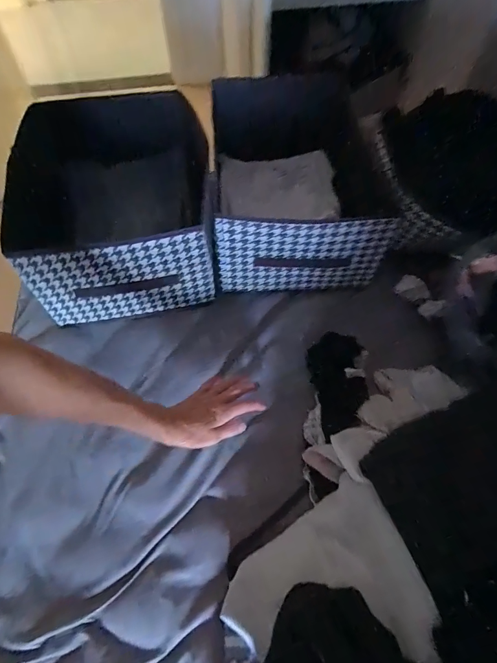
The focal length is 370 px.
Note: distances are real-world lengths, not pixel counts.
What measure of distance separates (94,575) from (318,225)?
1.886ft

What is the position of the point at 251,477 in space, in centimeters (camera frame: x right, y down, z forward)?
(0.4, 21.9, 55.8)

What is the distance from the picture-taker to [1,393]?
0.323 m

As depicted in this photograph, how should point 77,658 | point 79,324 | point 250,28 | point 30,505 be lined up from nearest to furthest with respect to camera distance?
point 77,658 < point 30,505 < point 79,324 < point 250,28

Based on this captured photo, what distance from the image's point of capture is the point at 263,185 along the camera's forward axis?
860mm

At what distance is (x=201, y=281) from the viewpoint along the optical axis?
64.9 centimetres

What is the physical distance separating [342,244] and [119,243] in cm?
34.5

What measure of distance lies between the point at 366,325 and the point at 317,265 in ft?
0.461

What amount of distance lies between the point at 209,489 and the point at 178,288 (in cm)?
33.1

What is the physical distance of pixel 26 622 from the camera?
0.465m

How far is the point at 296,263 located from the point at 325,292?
98 millimetres

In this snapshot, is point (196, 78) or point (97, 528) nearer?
point (97, 528)

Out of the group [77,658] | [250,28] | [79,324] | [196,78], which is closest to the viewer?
[77,658]

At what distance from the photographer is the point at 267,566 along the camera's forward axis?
462 millimetres

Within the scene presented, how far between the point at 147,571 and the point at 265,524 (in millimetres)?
170

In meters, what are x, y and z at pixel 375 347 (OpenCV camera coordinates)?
(0.221, 0.028, 0.646)

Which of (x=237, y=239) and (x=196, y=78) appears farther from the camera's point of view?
(x=196, y=78)

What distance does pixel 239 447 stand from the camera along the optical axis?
58.2 centimetres

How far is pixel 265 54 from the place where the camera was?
66.54 inches

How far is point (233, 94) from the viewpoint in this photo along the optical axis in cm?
81.6

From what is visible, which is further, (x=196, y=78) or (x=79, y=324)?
(x=196, y=78)

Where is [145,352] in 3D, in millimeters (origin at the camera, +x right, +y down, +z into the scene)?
(-182, 37, 655)

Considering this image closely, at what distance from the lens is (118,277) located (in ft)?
1.945
